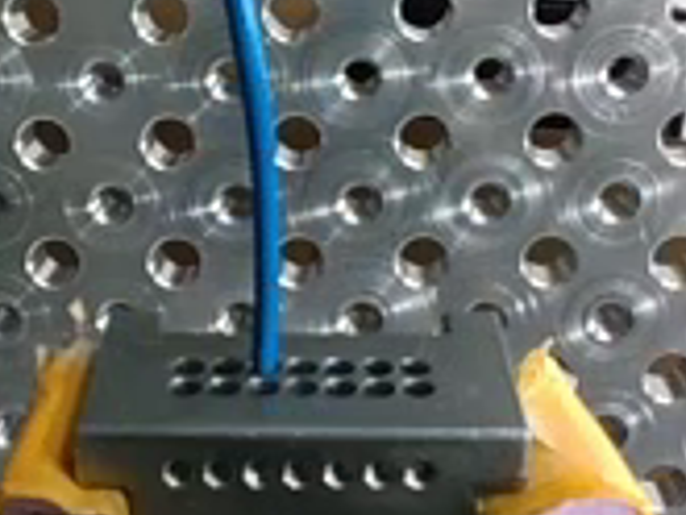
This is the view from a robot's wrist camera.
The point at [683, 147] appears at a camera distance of 195 millimetres.
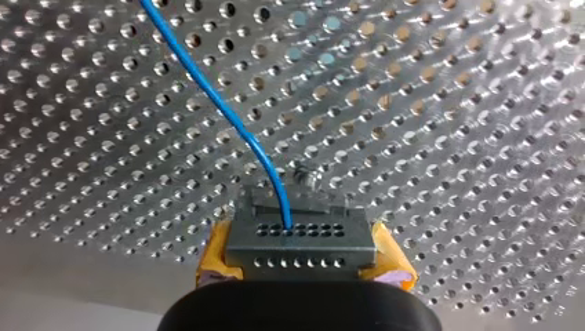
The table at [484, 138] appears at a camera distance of 259 millimetres.
